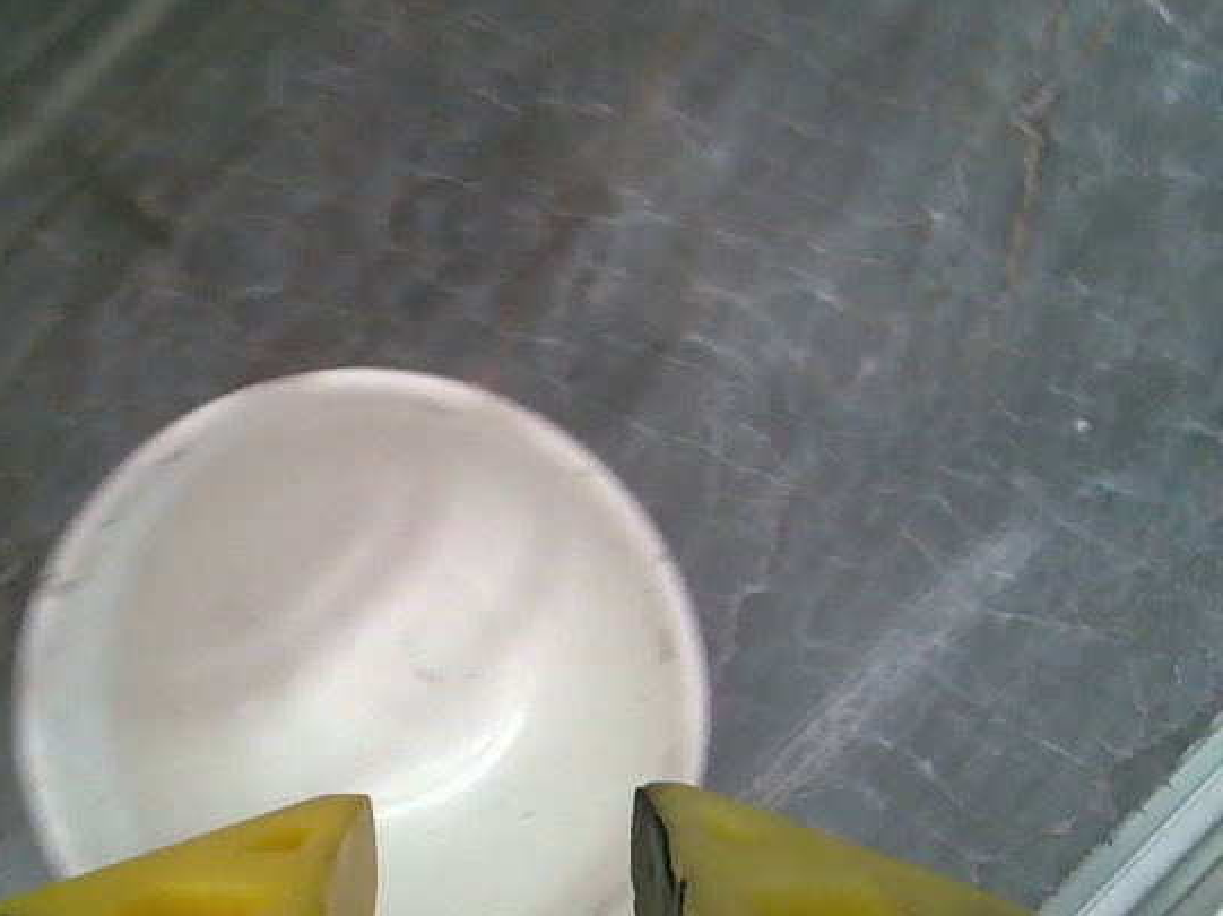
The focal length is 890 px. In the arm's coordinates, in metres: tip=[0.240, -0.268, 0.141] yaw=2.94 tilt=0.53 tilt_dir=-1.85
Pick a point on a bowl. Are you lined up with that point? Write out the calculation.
Bowl: at (371, 582)
Going straight down, the gripper lands at: (484, 700)
Gap right in the picture ≈ -0.025 m
Gap up in the picture ≈ 0.027 m
Picture right, in the arm's axes = (cos(yaw), sin(yaw)) = (cos(2.94), sin(2.94)) = (-0.980, 0.200)
Picture up, in the arm's axes = (-sin(yaw), cos(yaw)) = (-0.200, -0.980)
Move = gap right * picture right + gap up * picture up = -0.025 * (-0.980, 0.200) + 0.027 * (-0.200, -0.980) = (0.019, -0.031) m
Target = tip + move = (0.240, -0.268) + (0.019, -0.031) = (0.259, -0.299) m
Length of the move = sqrt(0.019^2 + (-0.031)^2) = 0.036 m
Lined up (within 0.02 m)? 0.036 >= 0.02, so no
